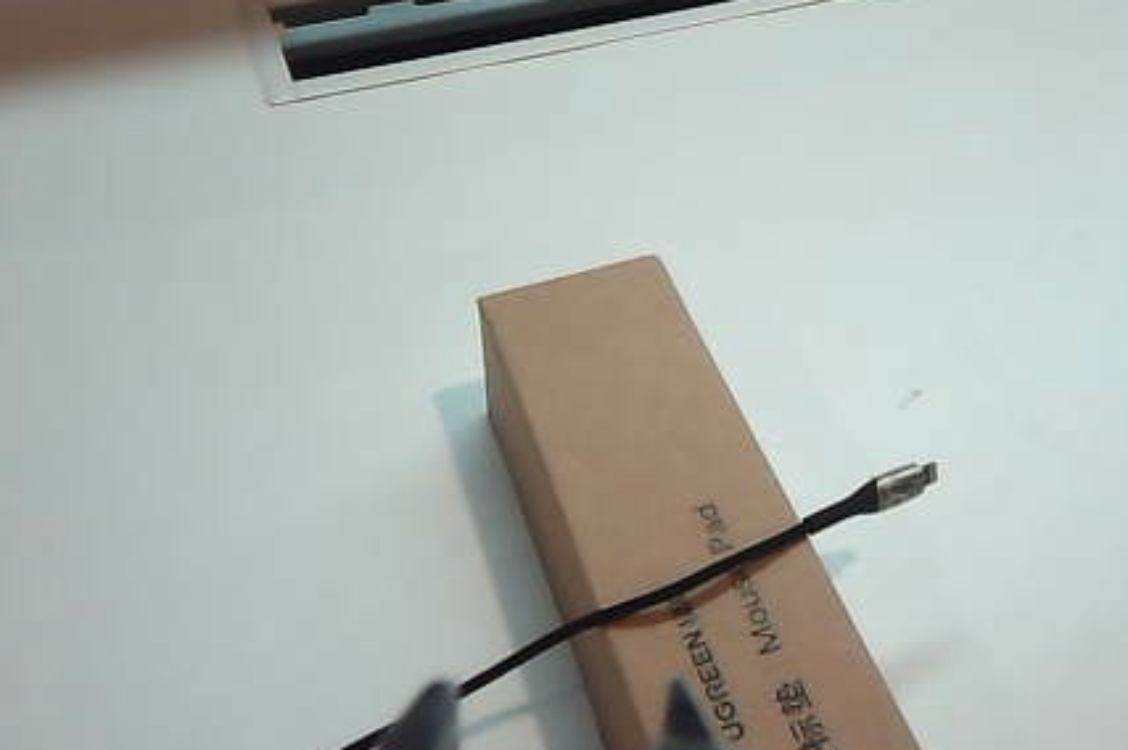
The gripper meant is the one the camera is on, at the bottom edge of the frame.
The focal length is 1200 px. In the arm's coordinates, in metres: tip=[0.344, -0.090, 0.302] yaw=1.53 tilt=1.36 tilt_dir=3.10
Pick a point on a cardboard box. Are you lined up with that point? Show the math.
Cardboard box: at (706, 587)
Spot straight below the gripper: below the image
Error right in the image ≈ 0.020 m
Error up in the image ≈ 0.141 m
Image right, in the arm's axes = (cos(yaw), sin(yaw)) = (cos(1.53), sin(1.53)) = (0.041, 0.999)
Image up, in the arm's axes = (-sin(yaw), cos(yaw)) = (-0.999, 0.041)
Move = error right * image right + error up * image up = 0.020 * (0.041, 0.999) + 0.141 * (-0.999, 0.041) = (-0.140, 0.026) m
New position = tip + move = (0.344, -0.090) + (-0.140, 0.026) = (0.204, -0.064) m
Length of the move = sqrt((-0.140)^2 + 0.026^2) = 0.142 m
Lined up (within 0.02 m)? 0.142 >= 0.02, so no
